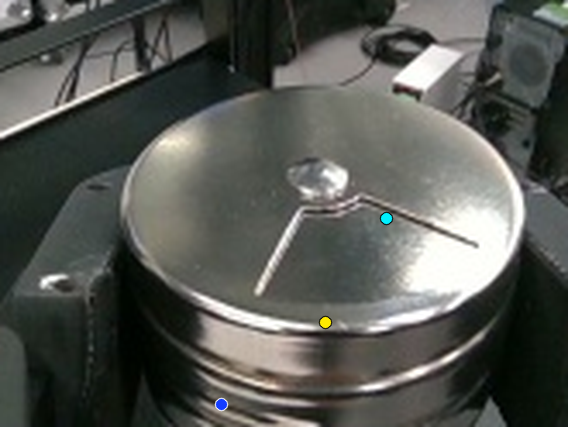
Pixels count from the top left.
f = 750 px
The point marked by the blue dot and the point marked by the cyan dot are 1 inch apart.
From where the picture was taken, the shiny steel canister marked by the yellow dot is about 3 inches away.
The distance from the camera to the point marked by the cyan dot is 3 inches.
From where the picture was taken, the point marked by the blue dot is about 3 inches away.
